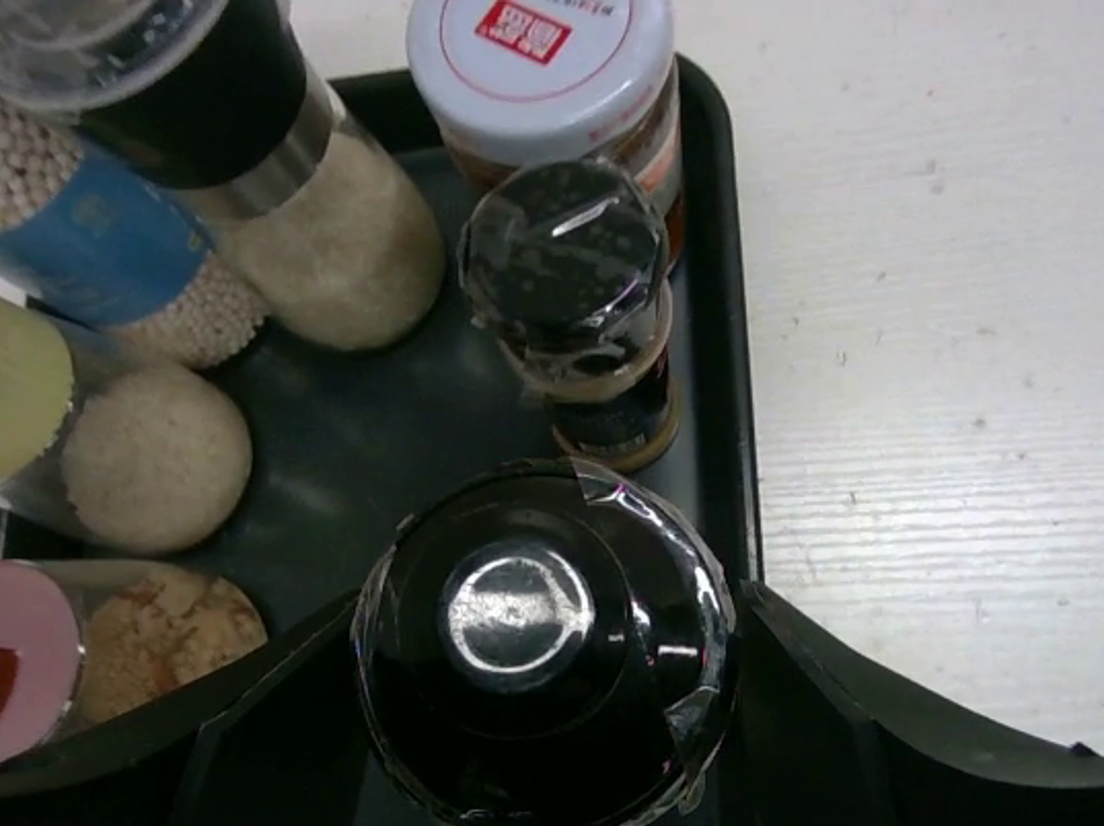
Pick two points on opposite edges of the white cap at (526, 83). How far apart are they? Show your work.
Actual span ≈ 5.6 cm
Edge pixels: (416, 83), (663, 83)
Span in pixels = 663 - 416 = 247 px
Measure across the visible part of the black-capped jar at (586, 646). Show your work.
Actual span ≈ 5.3 cm
Edge pixels: (365, 702), (732, 610)
Span in pixels = √((732 - 365)² + (702 - 610)²) = 378 px
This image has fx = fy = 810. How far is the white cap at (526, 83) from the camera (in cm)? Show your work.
Distance from the camera = focal length · actual span / span in pixels = 810 · 5.6 / 247 = 18.4 cm
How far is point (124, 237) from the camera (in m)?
0.217
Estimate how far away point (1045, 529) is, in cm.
23.1
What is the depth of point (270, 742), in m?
0.093
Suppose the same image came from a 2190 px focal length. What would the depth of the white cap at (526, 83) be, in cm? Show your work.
Distance from the camera = focal length · actual span / span in pixels = 2190 · 5.6 / 247 = 49.7 cm
